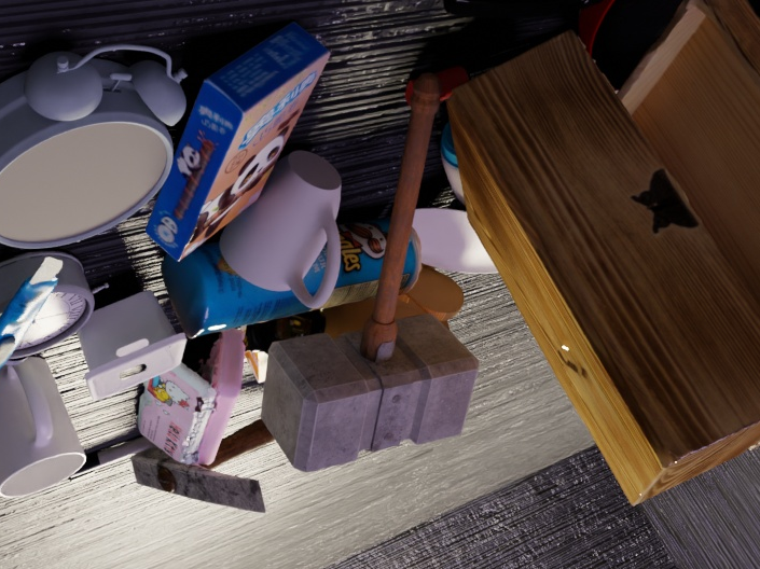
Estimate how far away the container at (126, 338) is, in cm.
79.4
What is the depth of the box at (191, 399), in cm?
98.4
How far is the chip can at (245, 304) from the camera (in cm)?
82.8
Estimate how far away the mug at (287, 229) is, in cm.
72.2
